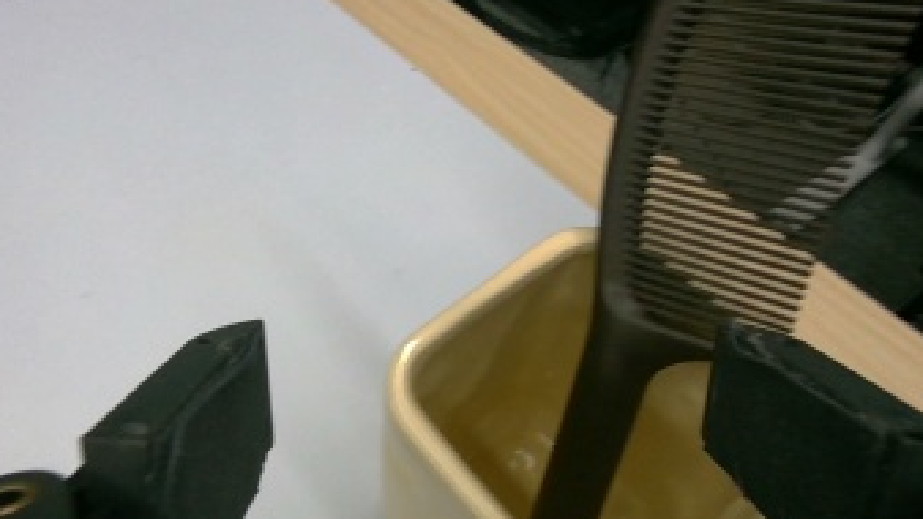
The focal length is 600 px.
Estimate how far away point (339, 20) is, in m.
0.394
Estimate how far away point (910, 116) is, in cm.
120.4
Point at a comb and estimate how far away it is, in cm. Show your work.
Position in the image: (765, 69)
Opposite edges: (601, 222), (798, 304)
Size in pixels = sqrt((798 - 601)^2 + (304 - 222)^2) = 213 px
Physical size: about 4.0 cm
Distance = focal length * physical size / size in pixels = 600 * 4.0 / 213 = 11.3 cm
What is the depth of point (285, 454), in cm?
22.7
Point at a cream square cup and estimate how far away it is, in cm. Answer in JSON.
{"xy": [490, 353], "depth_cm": 17.0}
